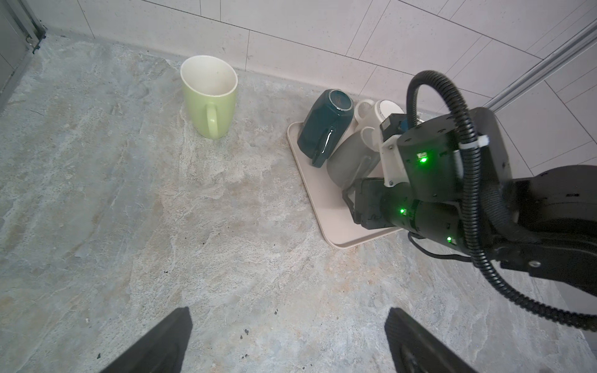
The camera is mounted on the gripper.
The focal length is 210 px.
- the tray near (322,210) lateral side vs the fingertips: Right
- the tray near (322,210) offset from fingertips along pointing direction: 27.9 centimetres
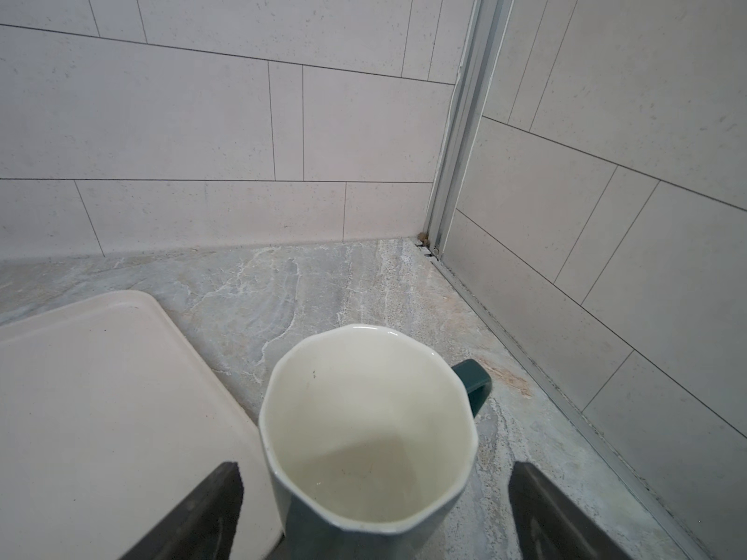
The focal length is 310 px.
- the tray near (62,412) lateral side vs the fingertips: Left
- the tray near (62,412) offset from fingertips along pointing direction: 10.4 centimetres
